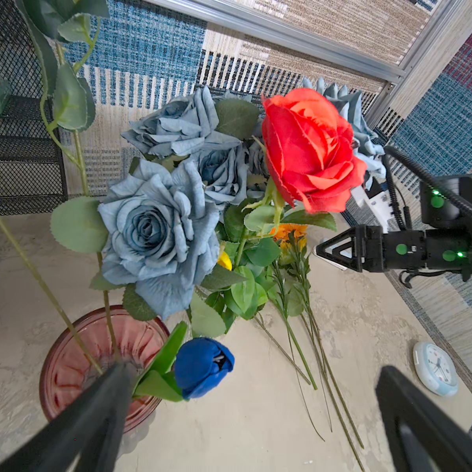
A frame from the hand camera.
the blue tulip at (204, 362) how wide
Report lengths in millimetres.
About 40 millimetres.
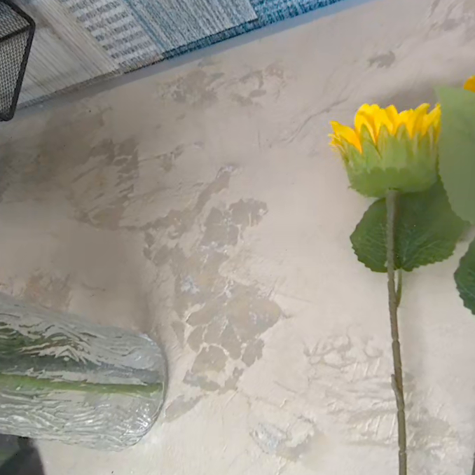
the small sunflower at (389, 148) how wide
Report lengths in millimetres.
About 62 millimetres.
